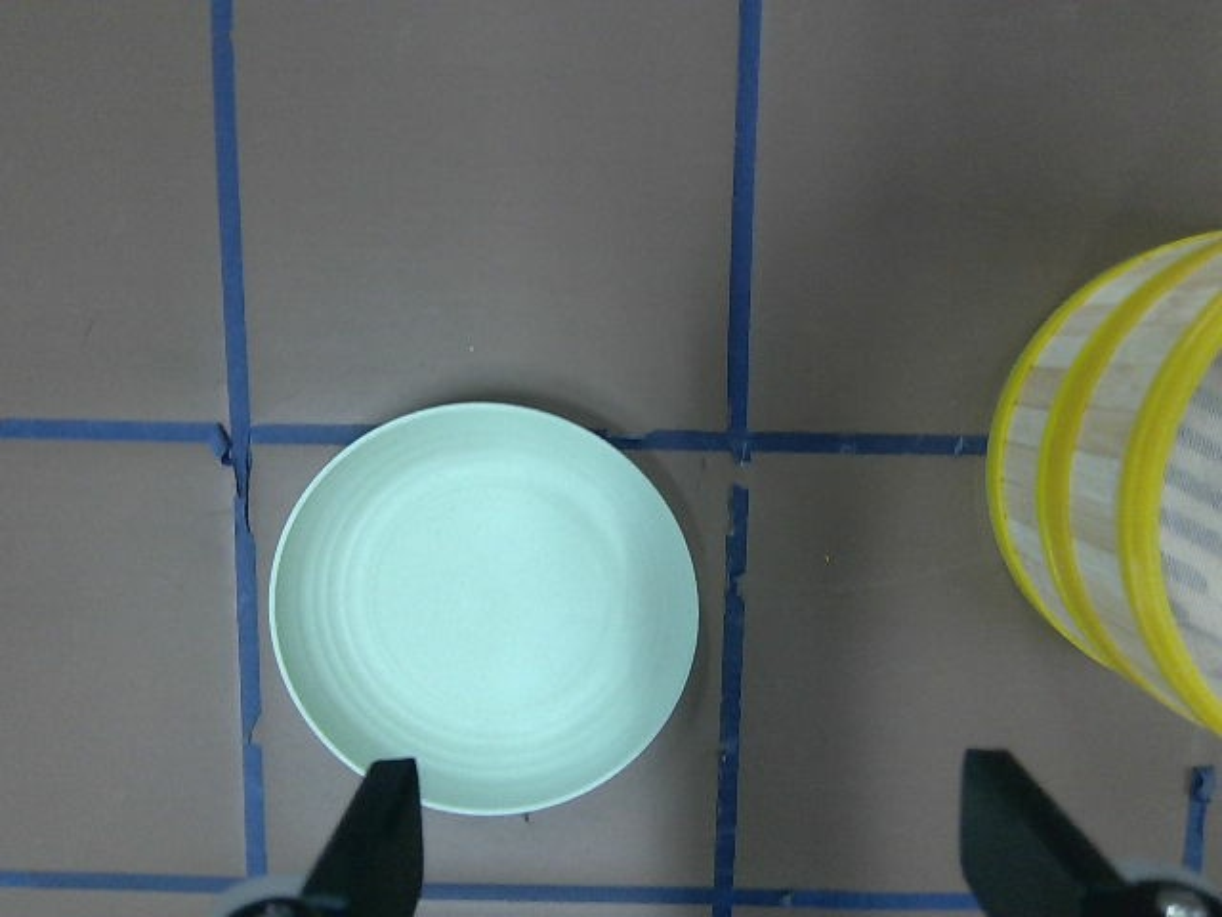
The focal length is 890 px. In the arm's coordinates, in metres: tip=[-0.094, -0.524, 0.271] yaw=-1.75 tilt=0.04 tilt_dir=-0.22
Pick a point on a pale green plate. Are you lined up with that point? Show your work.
Pale green plate: pixel (485, 612)
Spot straight below the gripper: (645, 538)
Gap right in the image ≈ -0.080 m
Gap up in the image ≈ -0.038 m
Image right, in the arm's axes = (cos(yaw), sin(yaw)) = (cos(-1.75), sin(-1.75)) = (-0.178, -0.984)
Image up, in the arm's axes = (-sin(yaw), cos(yaw)) = (0.984, -0.178)
Move = gap right × image right + gap up × image up = -0.080 × (-0.178, -0.984) + (-0.038) × (0.984, -0.178) = (-0.023, 0.085) m
Target = tip + move = (-0.094, -0.524) + (-0.023, 0.085) = (-0.117, -0.439) m
Distance to move = √((-0.023)² + 0.085²) = 0.088 m
Lined up (within 0.02 m)? 0.088 ≥ 0.02, so no
